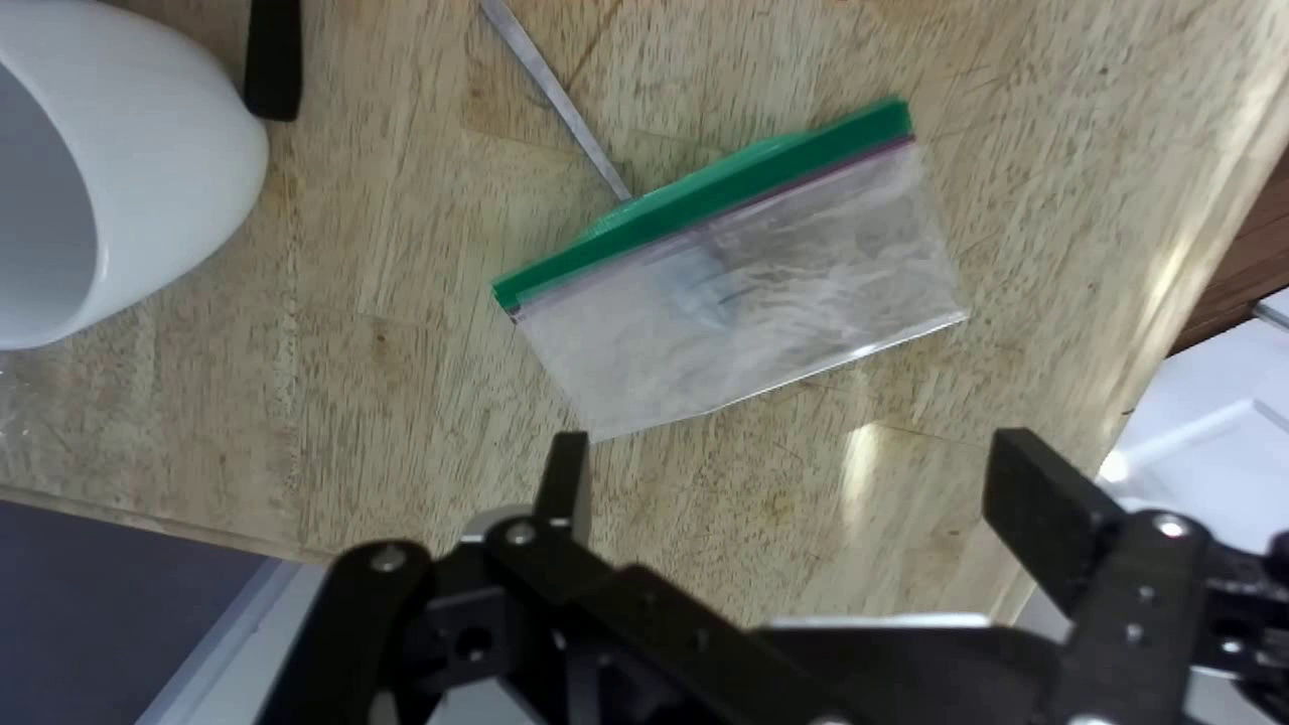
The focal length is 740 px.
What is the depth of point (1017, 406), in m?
0.314
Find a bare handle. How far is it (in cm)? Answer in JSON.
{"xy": [559, 102], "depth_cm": 27.2}
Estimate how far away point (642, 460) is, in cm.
34.1
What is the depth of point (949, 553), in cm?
34.8
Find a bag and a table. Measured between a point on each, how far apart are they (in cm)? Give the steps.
Bag: pixel (766, 311), depth ≈ 29.8 cm
Table: pixel (393, 404), depth ≈ 33.9 cm
Gap across the image ≈ 16.9 cm
Depth gap = 33.9 − 29.8 = 4.1 cm
Total distance = √(gap across the image² + depth gap²) = √(16.9² + 4.1²) = 17.4 cm
